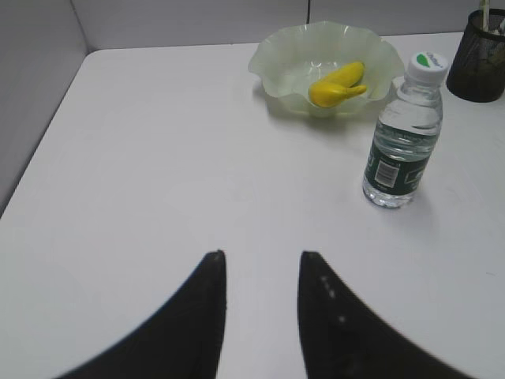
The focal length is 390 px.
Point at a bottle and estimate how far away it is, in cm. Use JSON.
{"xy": [409, 122], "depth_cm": 35.9}
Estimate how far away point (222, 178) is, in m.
0.483
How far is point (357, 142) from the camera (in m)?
0.517
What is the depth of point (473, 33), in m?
0.518
